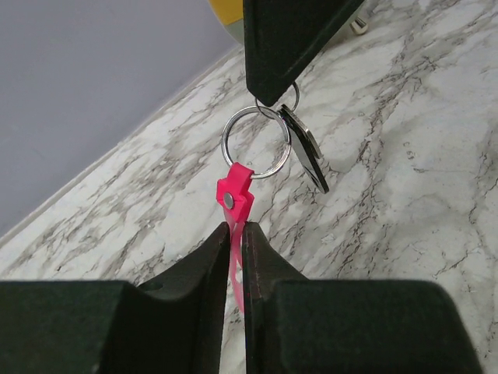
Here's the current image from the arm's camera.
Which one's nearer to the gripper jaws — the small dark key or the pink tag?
The pink tag.

